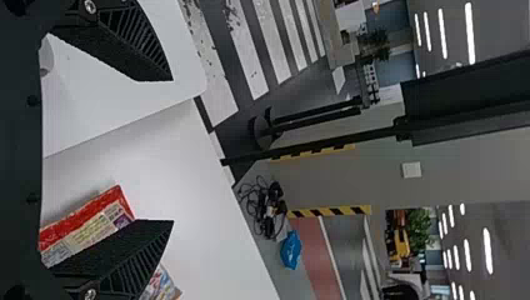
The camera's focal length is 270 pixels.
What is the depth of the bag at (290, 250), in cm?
245.2
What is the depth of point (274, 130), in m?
2.358
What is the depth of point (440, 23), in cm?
690.0
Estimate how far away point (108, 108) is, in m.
0.384
